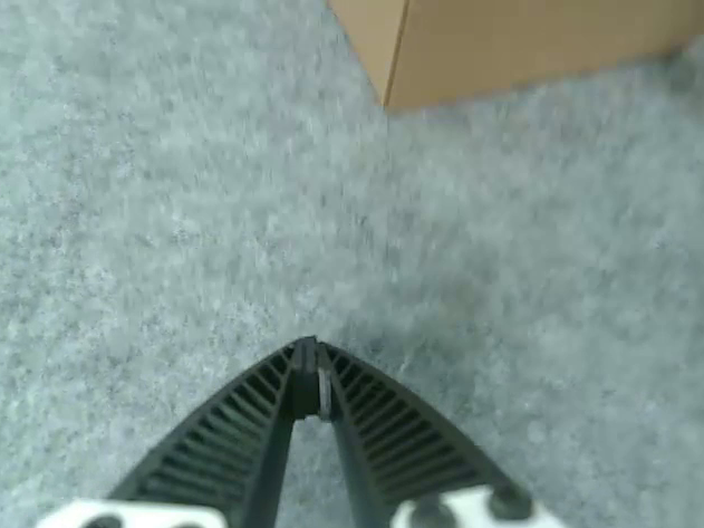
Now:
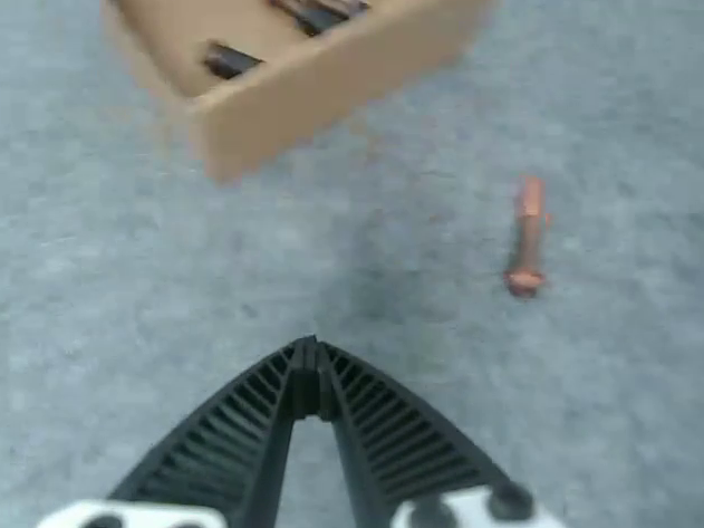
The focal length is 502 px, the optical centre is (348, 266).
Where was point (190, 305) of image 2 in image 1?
[321, 226]
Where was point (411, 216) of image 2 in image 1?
[602, 208]
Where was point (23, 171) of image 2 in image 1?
[179, 42]
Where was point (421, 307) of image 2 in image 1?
[600, 315]
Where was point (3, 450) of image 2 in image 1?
[59, 318]
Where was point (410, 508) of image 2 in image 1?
on the gripper
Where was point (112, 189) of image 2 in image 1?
[266, 85]
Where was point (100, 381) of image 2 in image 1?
[197, 277]
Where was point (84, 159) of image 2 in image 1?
[245, 48]
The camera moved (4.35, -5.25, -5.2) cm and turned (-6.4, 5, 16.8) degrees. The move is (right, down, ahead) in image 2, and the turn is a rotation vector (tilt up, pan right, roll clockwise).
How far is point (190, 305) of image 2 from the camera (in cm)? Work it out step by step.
In image 1: (321, 226)
Lens distortion: small
With the camera's turn undone = (321, 226) rotated by (6.4, -5, -16.8) degrees = (258, 185)
Parallax in y = 185 - 305 = -120 px
Pixels from centre = 185 - 266 = -81 px
Depth = (focal length * move down - pixels from centre * move ahead) / parallax = (502 * (-5.25) - (-81) * (-5.2)) / (-120) = (-2635.5 - 421.2) / (-120) = -3056.7 / (-120) = 25.5 cm
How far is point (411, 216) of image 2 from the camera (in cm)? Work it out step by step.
In image 1: (602, 208)
Lens distortion: small
With the camera's turn undone = (602, 208) rotated by (6.4, -5, -16.8) degrees = (521, 90)
Parallax in y = 90 - 216 = -126 px
Pixels from centre = 90 - 266 = -176 px
Depth = (focal length * move down - pixels from centre * move ahead) / parallax = (502 * (-5.25) - (-176) * (-5.2)) / (-126) = (-2635.5 - 915.2) / (-126) = -3550.7 / (-126) = 28.2 cm
